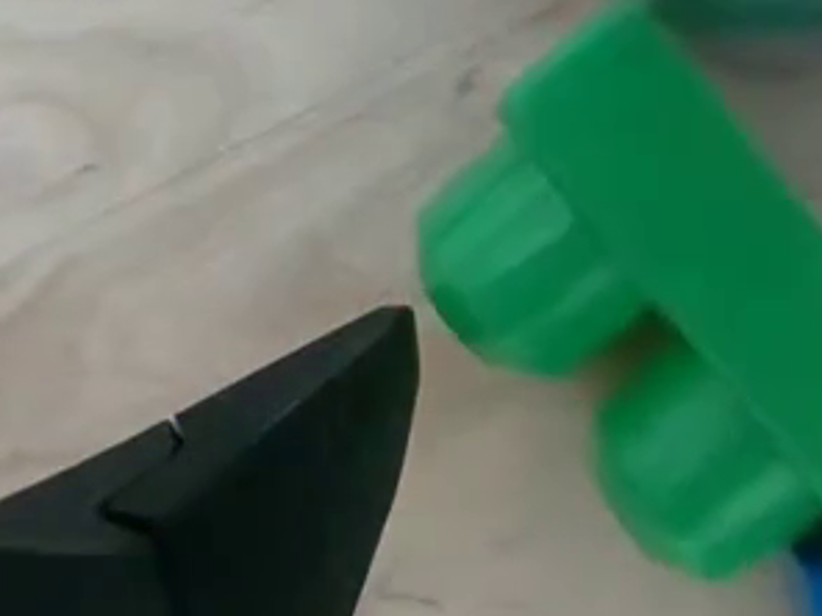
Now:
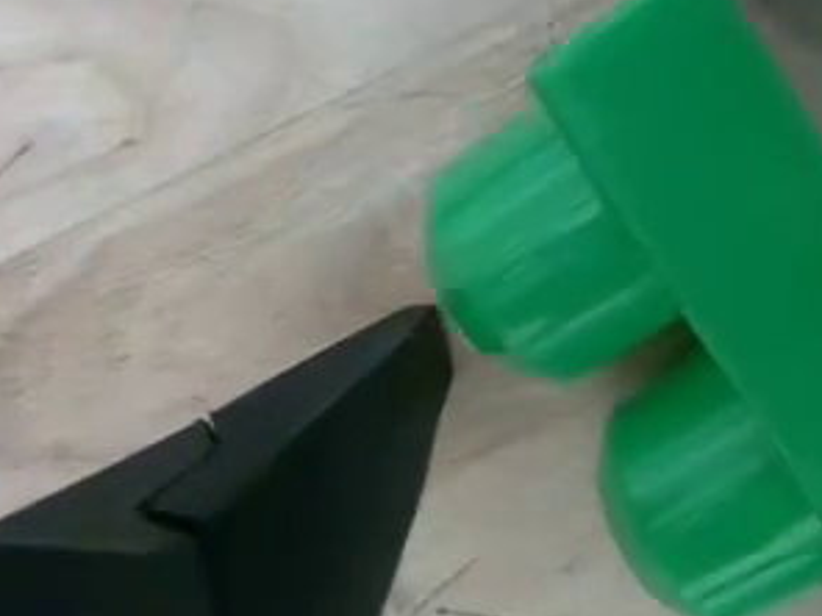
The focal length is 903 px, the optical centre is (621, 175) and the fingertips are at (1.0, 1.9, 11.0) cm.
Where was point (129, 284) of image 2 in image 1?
[88, 299]
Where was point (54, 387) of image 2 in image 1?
[13, 401]
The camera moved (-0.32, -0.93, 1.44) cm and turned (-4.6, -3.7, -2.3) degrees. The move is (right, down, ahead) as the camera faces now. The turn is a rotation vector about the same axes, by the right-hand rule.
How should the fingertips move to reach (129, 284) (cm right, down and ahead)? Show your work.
In image 1: (88, 299)
Lens distortion: small
With the camera's turn undone = (88, 299) rotated by (4.6, 3.7, 2.3) degrees = (164, 203)
Parallax in y = 203 − 284 = -81 px
Pixels from centre = 203 − 175 = 28 px
Depth = (focal length × move down − pixels from centre × move ahead) / parallax = (903 × (-0.93) − 28 × 1.44) / (-81) = (-839.79 − 40.32) / (-81) = -880.11 / (-81) = 10.9 cm
Right of the camera = (x − centre x) × depth / focal length = (129 − 621) × 10.9 / 903 = -5.9 cm
Down from the camera = (y − centre y) × depth / focal length = (284 − 175) × 10.9 / 903 = 1.3 cm
From the fingertips = (right, down, depth) − fingertips = (-5.9, 1.3, 10.9) − (1.0, 1.9, 11.0) = (-6.9, -0.6, -0.1) cm
Between the fingers? no
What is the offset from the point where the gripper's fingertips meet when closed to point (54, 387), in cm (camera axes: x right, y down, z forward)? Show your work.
In image 1: (13, 401)
Lens distortion: small
With the camera's turn undone = (13, 401) rotated by (4.6, 3.7, 2.3) degrees = (96, 296)
Parallax in y = 296 − 387 = -91 px
Pixels from centre = 296 − 175 = 121 px
Depth = (focal length × move down − pixels from centre × move ahead) / parallax = (903 × (-0.93) − 121 × 1.44) / (-91) = (-839.79 − 174.24) / (-91) = -1014.03 / (-91) = 11.1 cm
Right of the camera = (x − centre x) × depth / focal length = (54 − 621) × 11.1 / 903 = -7.0 cm
Down from the camera = (y − centre y) × depth / focal length = (387 − 175) × 11.1 / 903 = 2.6 cm
From the fingertips = (right, down, depth) − fingertips = (-7.0, 2.6, 11.1) − (1.0, 1.9, 11.0) = (-8.0, 0.7, 0.1) cm
Between the fingers? no
